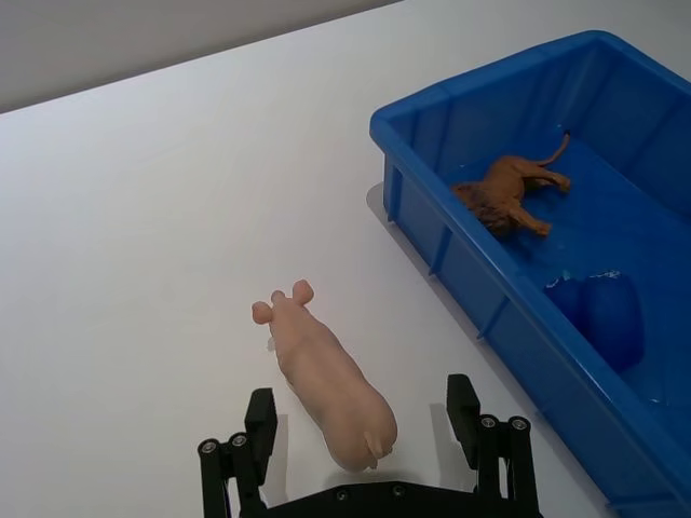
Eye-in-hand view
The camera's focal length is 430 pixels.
how far away is the blue box at pixel x=509, y=281 from the camera in this shot
Report lengths in millimeters.
168
So how far away from us is the point at x=634, y=339 in this picture? Report lengths in millimeters.
195
Can you tell how far the brown doll at pixel x=513, y=192 is from the camera? Report lengths in millimeters.
246
Who's closer to the camera, the pink doll at pixel x=323, y=378 or the point at x=63, y=268?
pink doll at pixel x=323, y=378
i need the depth for the point at x=361, y=414
Report lengths in millimeters.
158
Tell me how far into the scene the point at x=414, y=283 sits, measured from the camera. Report lengths in millimeters.
252
